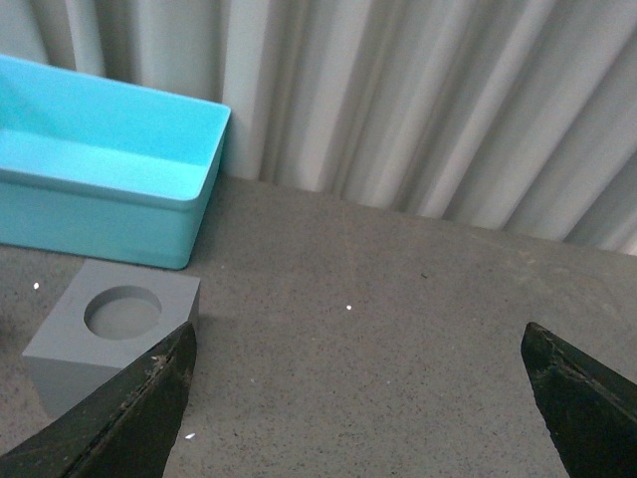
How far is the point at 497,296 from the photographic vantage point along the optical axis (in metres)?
0.53

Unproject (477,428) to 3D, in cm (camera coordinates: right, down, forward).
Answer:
(14.7, 17.2, 36.7)

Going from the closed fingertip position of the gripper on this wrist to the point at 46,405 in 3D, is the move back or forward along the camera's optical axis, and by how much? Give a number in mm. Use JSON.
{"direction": "forward", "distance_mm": 176}

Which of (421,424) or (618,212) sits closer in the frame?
(421,424)

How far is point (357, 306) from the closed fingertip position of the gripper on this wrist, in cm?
35.5

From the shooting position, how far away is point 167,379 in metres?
0.08

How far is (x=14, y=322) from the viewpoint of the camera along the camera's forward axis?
0.34m

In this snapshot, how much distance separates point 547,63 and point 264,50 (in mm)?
378

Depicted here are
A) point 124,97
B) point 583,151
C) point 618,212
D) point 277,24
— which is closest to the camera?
point 277,24

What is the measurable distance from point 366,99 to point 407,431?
437mm

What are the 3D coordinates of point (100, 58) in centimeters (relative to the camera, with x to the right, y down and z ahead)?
(-28.5, -24.1, 51.0)

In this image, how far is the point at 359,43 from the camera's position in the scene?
0.49m

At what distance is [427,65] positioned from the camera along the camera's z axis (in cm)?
51.4

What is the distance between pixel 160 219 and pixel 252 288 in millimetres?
120

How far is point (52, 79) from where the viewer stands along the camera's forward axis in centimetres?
50.6

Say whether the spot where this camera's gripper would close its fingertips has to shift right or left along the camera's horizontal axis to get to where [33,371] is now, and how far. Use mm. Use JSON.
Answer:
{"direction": "left", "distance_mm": 190}

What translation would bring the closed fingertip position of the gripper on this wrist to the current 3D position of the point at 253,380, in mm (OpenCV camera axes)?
(-66, 98, 248)

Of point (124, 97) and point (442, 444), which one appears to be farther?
point (124, 97)

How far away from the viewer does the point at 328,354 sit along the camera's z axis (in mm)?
391

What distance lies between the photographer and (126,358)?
0.832 ft

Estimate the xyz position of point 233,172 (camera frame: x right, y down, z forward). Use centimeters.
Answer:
(-13.1, -10.8, 60.3)

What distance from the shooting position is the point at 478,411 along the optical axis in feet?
1.25

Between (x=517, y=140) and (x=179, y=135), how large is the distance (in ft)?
1.64

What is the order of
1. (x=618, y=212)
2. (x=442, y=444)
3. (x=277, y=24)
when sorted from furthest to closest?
(x=618, y=212) → (x=277, y=24) → (x=442, y=444)

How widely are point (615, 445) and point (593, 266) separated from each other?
2.357ft

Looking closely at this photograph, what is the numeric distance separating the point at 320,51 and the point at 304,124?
104 millimetres

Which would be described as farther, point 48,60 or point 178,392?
point 48,60
